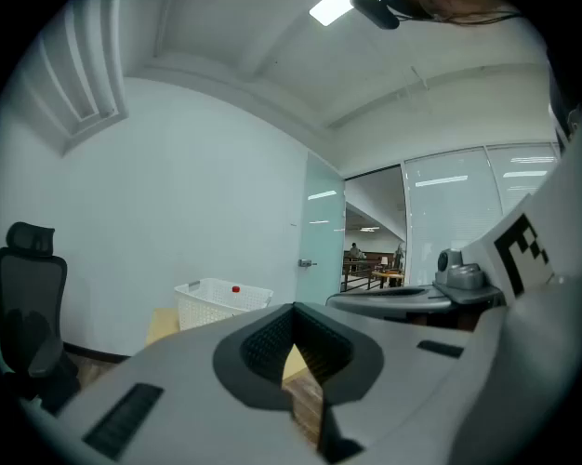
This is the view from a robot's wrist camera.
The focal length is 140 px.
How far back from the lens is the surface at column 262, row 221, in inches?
About 53.5 inches from the camera.
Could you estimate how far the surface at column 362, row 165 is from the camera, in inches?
80.3 inches from the camera.
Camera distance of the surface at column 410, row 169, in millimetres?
The depth is 1420 millimetres.
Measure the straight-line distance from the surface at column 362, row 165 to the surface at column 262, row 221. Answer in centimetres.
About 188.2 centimetres.
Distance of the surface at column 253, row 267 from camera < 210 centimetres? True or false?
True.
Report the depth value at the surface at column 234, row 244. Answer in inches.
Looks like 46.6 inches.
